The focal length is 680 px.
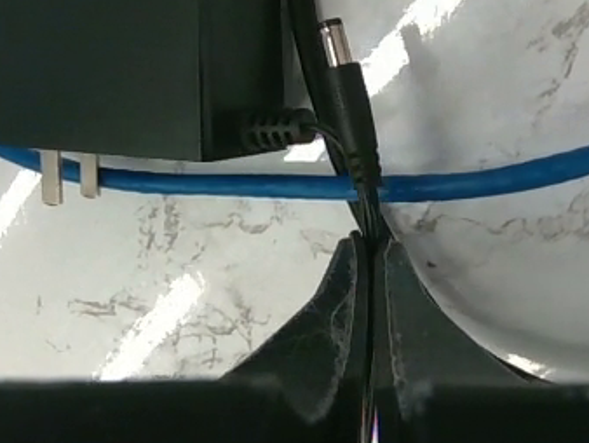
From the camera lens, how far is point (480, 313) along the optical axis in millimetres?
165

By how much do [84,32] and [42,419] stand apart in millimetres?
139

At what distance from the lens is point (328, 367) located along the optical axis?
0.08m

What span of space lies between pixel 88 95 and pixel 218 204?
48mm

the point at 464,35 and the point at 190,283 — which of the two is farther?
the point at 190,283

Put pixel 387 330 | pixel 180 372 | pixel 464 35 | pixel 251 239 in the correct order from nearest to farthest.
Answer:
1. pixel 387 330
2. pixel 464 35
3. pixel 251 239
4. pixel 180 372

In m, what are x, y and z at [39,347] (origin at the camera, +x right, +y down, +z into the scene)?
(-0.084, 0.041, 0.242)

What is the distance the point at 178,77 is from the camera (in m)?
0.15

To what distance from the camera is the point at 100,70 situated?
160 mm

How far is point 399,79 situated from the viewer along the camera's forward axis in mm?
160

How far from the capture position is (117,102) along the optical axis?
15.9cm

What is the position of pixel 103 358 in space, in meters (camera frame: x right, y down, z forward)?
(-0.060, 0.043, 0.229)

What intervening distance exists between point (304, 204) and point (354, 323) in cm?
8.5

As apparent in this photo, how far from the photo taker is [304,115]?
15.6cm

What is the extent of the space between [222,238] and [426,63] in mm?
77

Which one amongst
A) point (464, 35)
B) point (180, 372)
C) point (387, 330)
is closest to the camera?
point (387, 330)

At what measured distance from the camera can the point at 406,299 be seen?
107 mm

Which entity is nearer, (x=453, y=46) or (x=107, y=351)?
(x=453, y=46)

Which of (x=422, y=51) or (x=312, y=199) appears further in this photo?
(x=312, y=199)

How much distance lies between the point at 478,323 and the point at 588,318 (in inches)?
1.04

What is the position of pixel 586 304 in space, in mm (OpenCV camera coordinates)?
(68, 19, 153)

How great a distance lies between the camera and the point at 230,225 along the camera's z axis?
0.19m

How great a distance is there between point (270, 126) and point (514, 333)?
77mm
